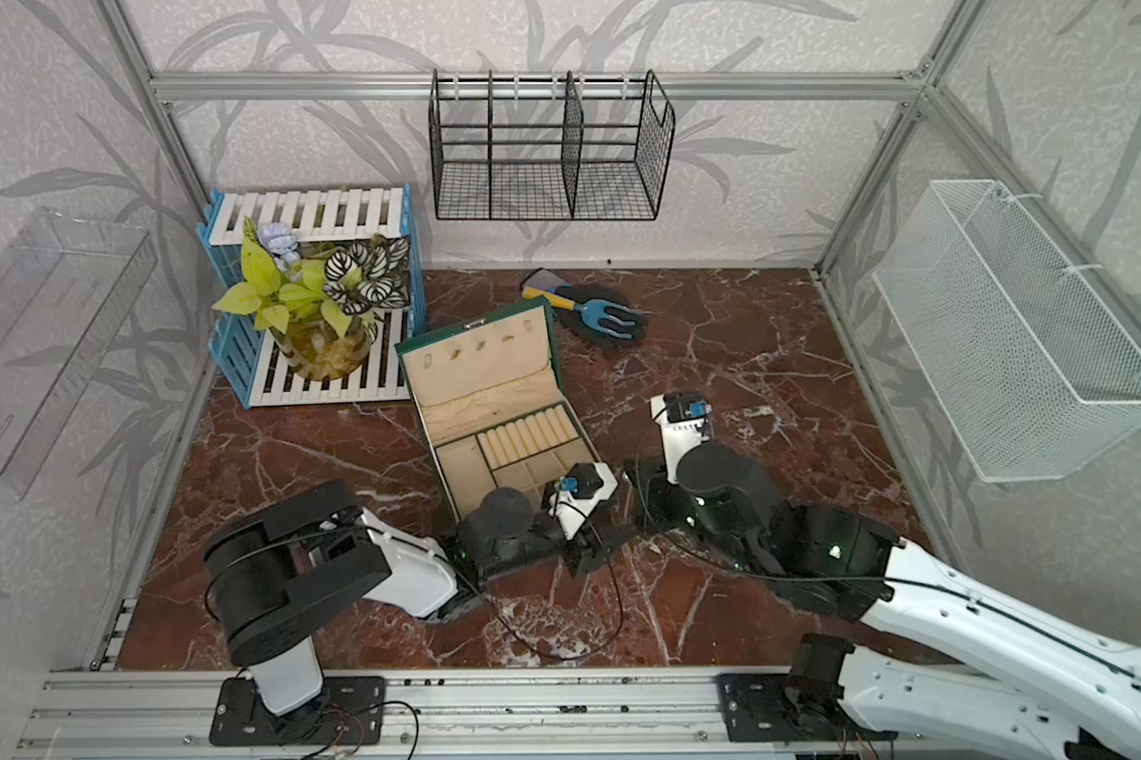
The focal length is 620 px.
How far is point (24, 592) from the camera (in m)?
0.744
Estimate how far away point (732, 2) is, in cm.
89.3
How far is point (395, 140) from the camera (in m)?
1.059
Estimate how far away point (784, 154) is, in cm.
109.1
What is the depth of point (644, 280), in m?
1.216
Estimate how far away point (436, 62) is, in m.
0.956
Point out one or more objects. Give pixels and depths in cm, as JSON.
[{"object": "blue white picket plant stand", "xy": [316, 295], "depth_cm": 85.1}, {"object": "glass vase with artificial plants", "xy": [319, 303], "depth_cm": 84.9}, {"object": "black blue garden glove", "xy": [540, 280], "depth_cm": 119.8}, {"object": "blue fork yellow handle", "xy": [595, 314], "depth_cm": 112.0}, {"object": "aluminium base rail", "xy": [455, 746], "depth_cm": 73.4}]
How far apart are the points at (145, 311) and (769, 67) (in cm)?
105.5
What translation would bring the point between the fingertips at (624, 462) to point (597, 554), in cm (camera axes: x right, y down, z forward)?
-3.5, 10.1, -2.2
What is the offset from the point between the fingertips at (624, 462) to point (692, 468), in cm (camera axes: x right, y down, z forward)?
2.3, -3.9, -18.9
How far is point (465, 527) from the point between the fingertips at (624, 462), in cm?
20.9
